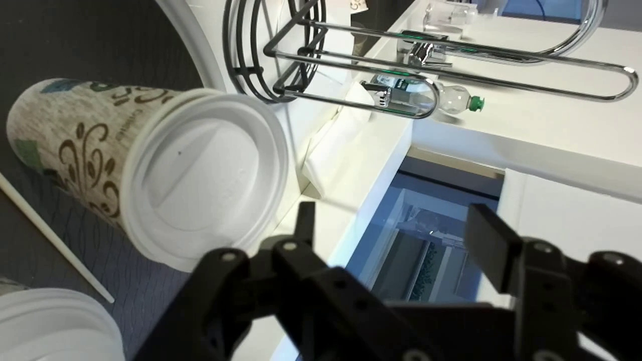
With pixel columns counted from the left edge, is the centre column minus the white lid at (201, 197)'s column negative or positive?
positive
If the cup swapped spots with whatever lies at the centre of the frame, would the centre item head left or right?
left
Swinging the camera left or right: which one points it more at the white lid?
left
